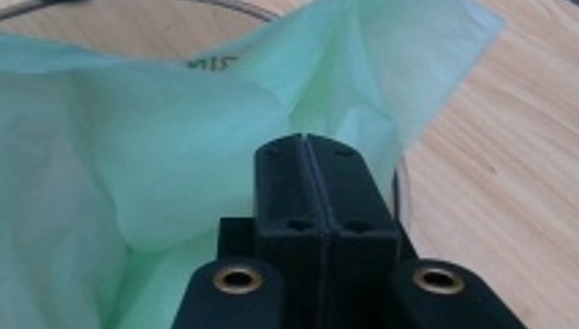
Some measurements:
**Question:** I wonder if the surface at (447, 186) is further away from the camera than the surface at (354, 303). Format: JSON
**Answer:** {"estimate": true}

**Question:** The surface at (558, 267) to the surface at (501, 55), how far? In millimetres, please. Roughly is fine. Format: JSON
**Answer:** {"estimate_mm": 177}

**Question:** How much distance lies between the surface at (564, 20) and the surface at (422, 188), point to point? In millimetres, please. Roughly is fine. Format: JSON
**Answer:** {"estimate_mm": 219}

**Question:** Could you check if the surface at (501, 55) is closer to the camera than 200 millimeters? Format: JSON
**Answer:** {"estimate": false}

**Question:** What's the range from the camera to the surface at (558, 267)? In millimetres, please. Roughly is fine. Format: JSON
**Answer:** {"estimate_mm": 331}

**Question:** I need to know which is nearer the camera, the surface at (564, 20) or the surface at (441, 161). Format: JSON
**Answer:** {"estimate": "surface at (441, 161)"}

